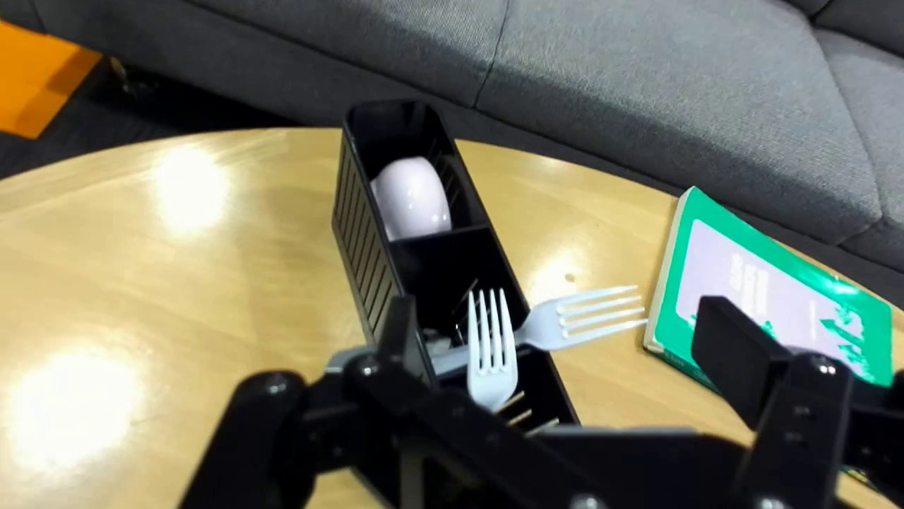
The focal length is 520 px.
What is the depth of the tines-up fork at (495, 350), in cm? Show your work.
Real size ≈ 2.3 cm
Opposite edges: (468, 350), (515, 350)
Apparent size = 515 - 468 = 47 px
Distance from the camera = focal length * real size / apparent size = 520 * 2.3 / 47 = 25.4 cm
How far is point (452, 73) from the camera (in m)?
0.843
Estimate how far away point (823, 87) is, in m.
1.029
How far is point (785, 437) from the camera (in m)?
0.085
